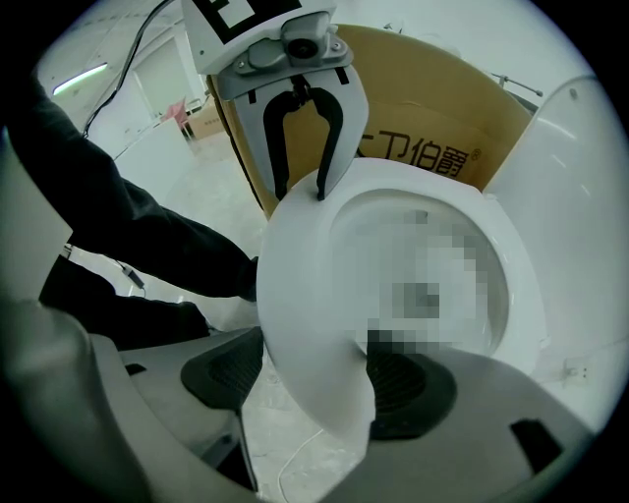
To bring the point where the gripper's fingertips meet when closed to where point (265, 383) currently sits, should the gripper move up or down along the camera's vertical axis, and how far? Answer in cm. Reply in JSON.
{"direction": "down", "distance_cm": 40.5}

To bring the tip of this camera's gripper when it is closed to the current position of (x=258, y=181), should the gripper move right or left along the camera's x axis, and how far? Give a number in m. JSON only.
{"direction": "left", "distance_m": 0.130}

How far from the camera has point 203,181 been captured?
965 millimetres

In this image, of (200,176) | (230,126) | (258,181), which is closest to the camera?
(230,126)

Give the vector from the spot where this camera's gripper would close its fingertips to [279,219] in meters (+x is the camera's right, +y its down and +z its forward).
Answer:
(-0.022, -0.079, 0.013)

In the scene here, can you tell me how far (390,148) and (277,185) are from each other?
27.3 centimetres

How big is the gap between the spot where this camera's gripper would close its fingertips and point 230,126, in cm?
35.1

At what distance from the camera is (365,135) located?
0.237 m

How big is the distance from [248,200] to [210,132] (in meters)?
2.293

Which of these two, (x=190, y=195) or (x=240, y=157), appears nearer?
(x=240, y=157)

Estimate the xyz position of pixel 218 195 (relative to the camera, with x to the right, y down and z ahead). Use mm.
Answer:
(-635, -373, 845)

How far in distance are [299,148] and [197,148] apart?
2275 mm

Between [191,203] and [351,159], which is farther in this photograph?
[191,203]

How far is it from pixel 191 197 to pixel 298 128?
1.124m

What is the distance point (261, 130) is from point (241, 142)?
0.712ft

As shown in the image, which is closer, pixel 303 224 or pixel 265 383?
pixel 303 224

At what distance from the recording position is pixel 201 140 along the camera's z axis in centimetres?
159.3

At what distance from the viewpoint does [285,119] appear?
214 millimetres

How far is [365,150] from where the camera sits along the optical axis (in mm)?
264

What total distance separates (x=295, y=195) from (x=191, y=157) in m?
2.178

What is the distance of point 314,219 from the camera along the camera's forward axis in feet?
0.397

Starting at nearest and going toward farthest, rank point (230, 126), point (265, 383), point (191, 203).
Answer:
1. point (230, 126)
2. point (265, 383)
3. point (191, 203)

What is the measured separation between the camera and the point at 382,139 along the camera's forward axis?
23.8cm

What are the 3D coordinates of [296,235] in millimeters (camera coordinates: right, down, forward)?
(-15, -13, 116)

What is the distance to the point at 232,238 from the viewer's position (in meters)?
0.675

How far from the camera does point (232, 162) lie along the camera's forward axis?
103.6 centimetres

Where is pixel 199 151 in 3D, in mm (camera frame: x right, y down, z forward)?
(-1447, -1245, 1359)
